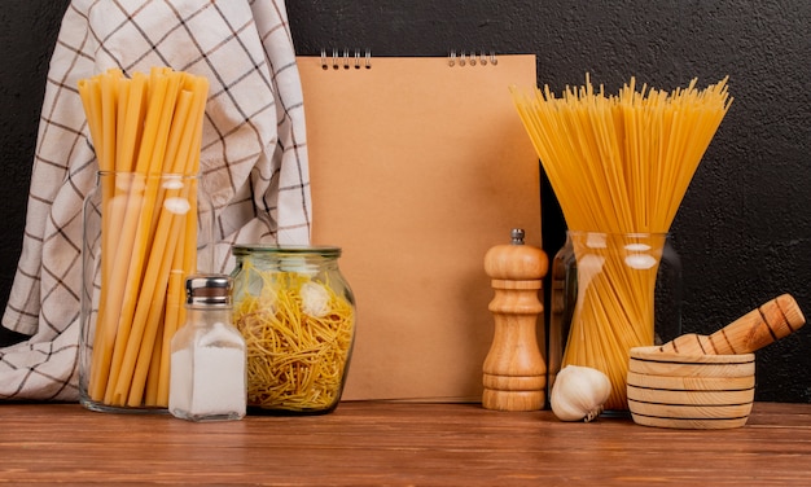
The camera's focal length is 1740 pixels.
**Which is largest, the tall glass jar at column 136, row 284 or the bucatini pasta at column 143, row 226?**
The bucatini pasta

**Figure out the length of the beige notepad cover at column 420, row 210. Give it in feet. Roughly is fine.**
1 ft

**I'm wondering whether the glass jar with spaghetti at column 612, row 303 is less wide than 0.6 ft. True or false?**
True

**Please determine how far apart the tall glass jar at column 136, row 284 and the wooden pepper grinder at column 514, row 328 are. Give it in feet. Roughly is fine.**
1 ft

